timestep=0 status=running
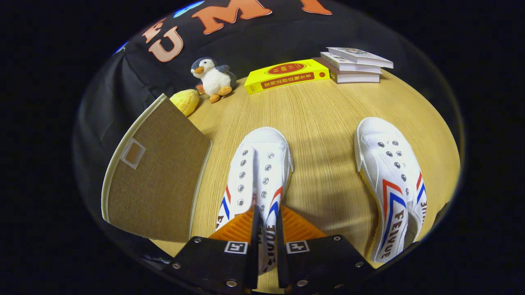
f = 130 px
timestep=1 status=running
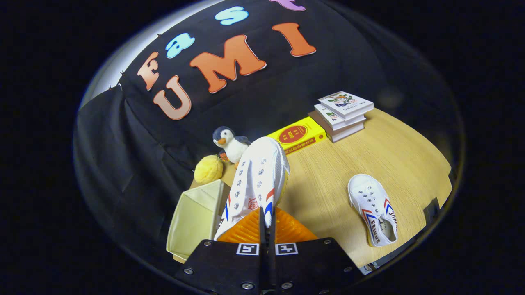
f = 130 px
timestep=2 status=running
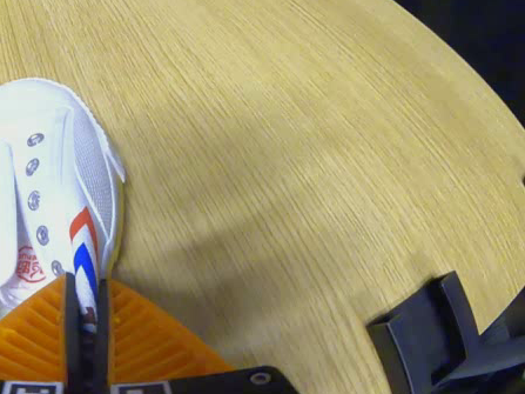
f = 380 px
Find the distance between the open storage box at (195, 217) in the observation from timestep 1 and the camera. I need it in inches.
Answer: 14.0
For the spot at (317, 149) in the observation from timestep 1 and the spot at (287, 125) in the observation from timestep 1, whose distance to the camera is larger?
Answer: spot at (287, 125) in the observation from timestep 1
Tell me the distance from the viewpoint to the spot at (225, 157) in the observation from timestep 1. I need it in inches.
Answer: 25.0
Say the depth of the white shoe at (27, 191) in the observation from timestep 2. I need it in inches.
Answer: 5.7
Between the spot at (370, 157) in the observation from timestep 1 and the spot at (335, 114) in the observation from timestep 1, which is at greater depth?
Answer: spot at (335, 114) in the observation from timestep 1
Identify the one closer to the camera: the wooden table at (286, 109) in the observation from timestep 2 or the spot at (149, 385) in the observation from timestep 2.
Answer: spot at (149, 385) in the observation from timestep 2
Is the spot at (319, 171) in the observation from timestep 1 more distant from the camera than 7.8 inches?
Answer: Yep
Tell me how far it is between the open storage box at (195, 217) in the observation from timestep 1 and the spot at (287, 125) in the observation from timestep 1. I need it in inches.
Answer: 29.2
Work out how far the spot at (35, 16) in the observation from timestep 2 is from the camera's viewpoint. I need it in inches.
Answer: 10.2
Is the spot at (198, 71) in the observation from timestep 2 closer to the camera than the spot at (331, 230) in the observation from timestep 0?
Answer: Nope
